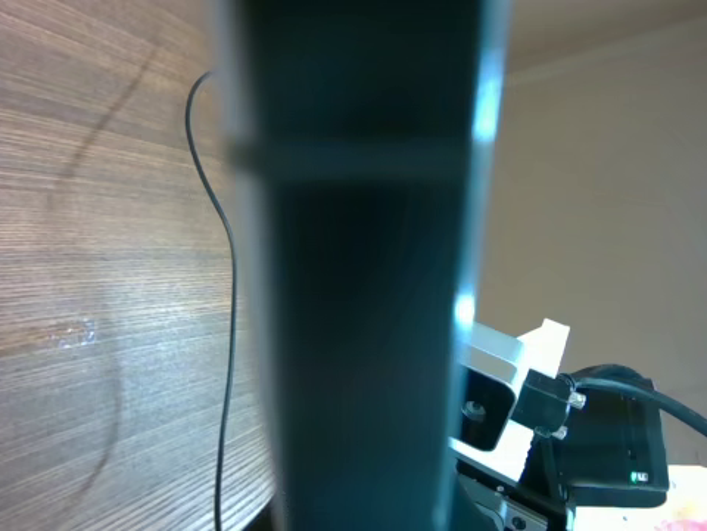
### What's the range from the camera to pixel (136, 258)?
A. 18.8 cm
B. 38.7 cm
B

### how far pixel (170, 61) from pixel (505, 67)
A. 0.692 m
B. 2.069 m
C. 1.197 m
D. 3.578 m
A

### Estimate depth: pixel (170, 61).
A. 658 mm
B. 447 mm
B

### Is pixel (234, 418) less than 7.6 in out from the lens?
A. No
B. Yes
A

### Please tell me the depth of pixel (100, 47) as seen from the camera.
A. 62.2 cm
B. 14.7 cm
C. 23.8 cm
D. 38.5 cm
D

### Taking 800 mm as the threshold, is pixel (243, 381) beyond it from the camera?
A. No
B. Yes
A

